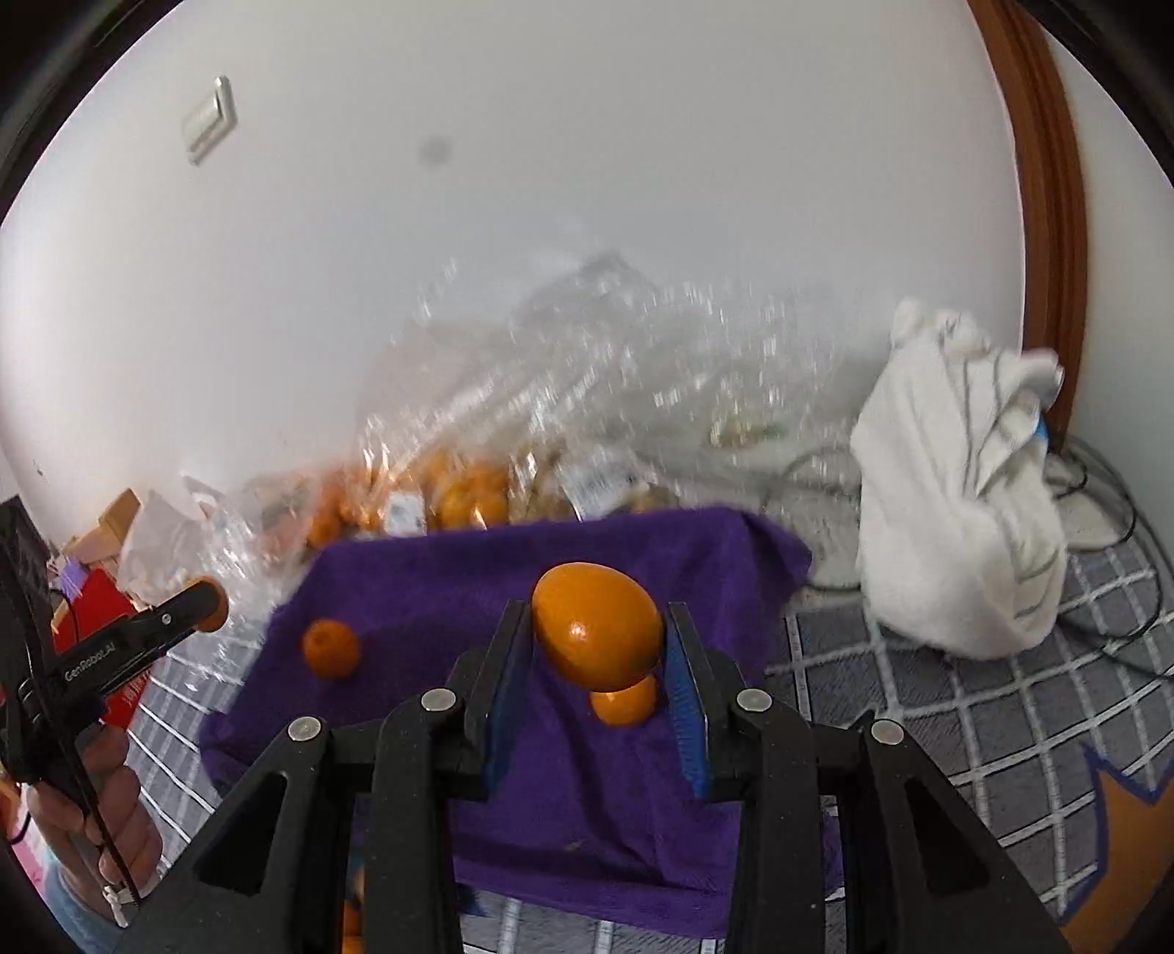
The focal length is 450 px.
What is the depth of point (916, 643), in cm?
18.1
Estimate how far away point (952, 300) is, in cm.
29.3
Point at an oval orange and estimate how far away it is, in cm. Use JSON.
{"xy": [596, 624], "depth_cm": 10.1}
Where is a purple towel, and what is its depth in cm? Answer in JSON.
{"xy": [593, 826], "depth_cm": 15.6}
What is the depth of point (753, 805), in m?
0.054
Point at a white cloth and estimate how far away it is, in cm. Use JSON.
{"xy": [963, 555], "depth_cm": 14.6}
